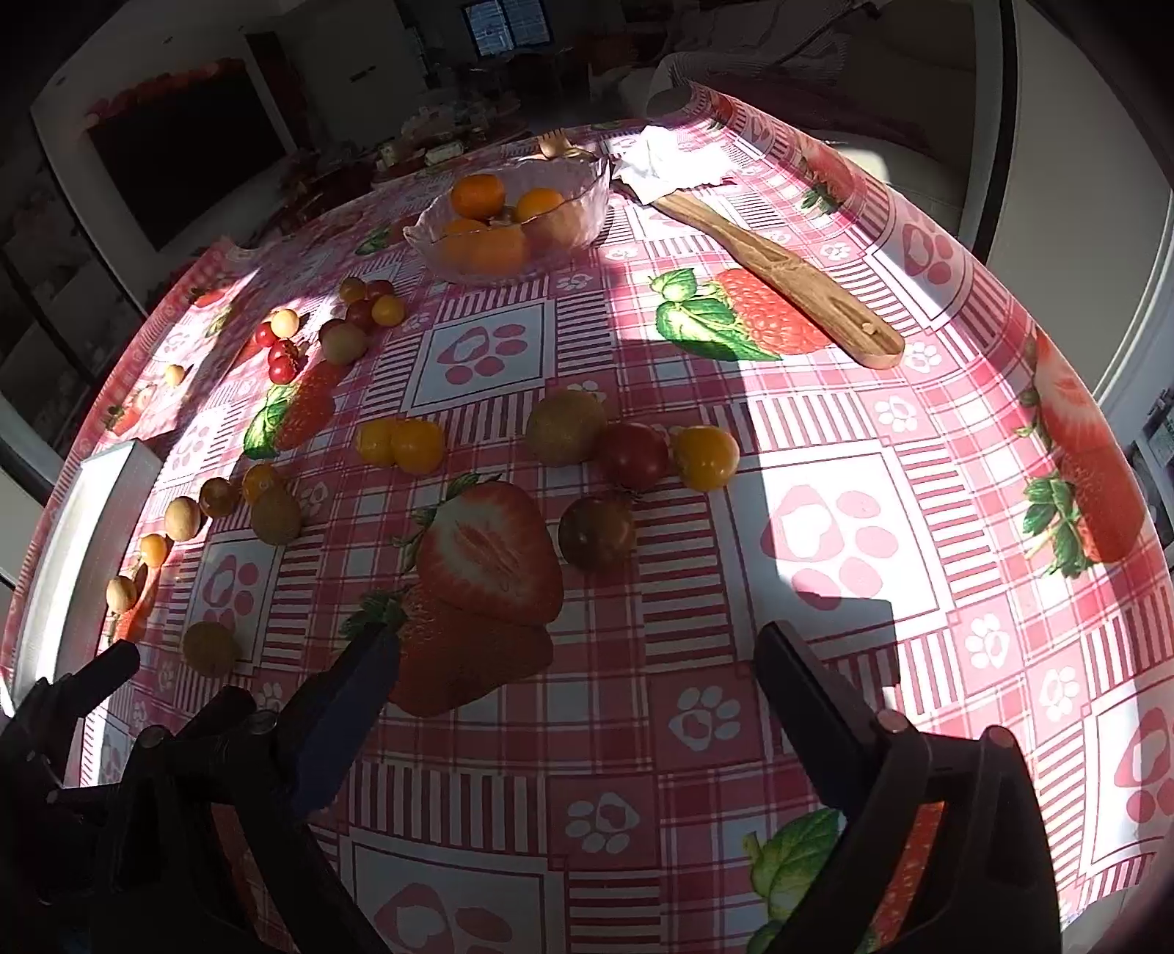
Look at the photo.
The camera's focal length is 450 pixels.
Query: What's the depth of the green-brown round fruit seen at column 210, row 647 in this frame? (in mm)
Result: About 133 mm.
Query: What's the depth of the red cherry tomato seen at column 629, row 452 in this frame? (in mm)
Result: About 136 mm.
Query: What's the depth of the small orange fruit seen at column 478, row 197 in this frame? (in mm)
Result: About 236 mm.
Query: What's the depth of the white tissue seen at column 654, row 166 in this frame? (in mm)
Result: About 252 mm.
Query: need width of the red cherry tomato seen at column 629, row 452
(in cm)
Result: I'd put it at 2.3 cm.
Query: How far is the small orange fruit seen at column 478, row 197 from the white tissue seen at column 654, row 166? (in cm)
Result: ~12.6 cm
